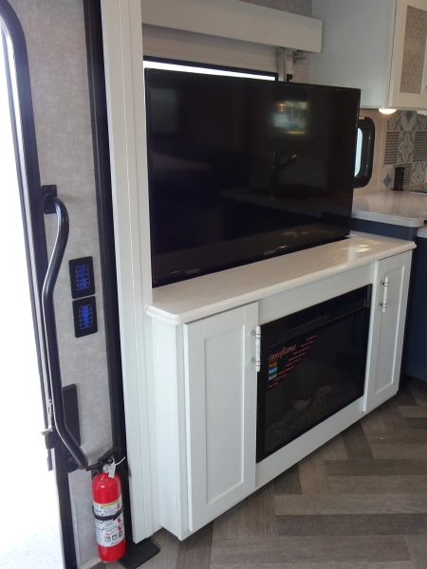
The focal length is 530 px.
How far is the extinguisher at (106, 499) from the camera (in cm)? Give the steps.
Opposite edges: (108, 451), (110, 562)
Physical span: about 32.5 cm
Apparent span = sqrt((110 - 108)^2 + (562 - 451)^2) = 111 px
Depth = focal length * physical span / apparent span = 530 * 32.5 / 111 = 155.2 cm
